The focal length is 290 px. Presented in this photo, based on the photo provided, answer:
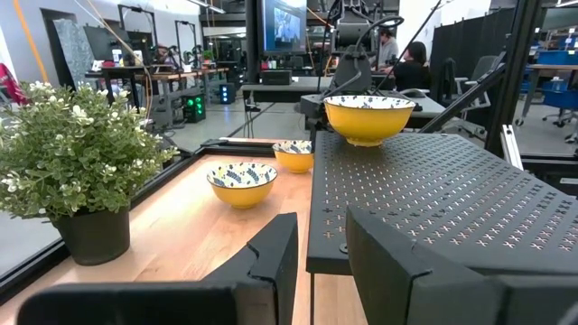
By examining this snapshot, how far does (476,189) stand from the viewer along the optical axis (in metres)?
0.270

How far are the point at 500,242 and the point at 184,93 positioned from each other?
4.155 m

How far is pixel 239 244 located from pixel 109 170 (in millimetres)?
192

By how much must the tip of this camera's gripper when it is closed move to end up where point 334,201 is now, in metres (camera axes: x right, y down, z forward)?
(0.026, 0.011, 0.135)

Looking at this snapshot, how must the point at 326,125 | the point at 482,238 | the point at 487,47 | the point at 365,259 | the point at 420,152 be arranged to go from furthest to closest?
the point at 487,47 > the point at 326,125 > the point at 420,152 > the point at 482,238 > the point at 365,259

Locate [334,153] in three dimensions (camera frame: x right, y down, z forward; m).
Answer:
(0.054, -0.014, 0.366)

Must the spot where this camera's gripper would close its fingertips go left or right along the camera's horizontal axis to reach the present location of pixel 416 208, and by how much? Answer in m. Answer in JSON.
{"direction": "right", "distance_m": 0.091}

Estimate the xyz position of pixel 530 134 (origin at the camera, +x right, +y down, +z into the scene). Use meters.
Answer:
(2.703, -0.345, 3.269)

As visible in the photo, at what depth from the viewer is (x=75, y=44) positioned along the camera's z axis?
3.078m

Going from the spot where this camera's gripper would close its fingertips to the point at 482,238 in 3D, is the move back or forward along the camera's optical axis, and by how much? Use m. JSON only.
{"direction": "forward", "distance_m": 0.085}

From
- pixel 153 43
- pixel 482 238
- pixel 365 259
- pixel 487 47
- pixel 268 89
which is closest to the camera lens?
pixel 365 259

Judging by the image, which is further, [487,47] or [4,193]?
[487,47]

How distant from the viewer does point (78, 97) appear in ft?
0.998

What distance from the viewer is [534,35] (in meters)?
0.565

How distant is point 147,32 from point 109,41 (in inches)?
17.58

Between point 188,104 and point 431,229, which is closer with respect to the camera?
point 431,229

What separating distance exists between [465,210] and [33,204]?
40.3cm

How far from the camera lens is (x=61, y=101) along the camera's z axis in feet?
0.944

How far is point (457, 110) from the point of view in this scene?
0.647 metres

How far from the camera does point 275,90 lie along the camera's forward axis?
41.99 inches

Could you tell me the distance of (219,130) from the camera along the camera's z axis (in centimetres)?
348.5

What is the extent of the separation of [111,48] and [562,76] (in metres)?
5.522

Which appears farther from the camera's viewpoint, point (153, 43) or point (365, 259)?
point (153, 43)

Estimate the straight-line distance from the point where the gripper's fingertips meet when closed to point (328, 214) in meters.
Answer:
0.118

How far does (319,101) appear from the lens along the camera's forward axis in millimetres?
537

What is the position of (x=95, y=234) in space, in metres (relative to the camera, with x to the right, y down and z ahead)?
(-0.237, 0.083, 0.349)

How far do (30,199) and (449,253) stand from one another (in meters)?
0.376
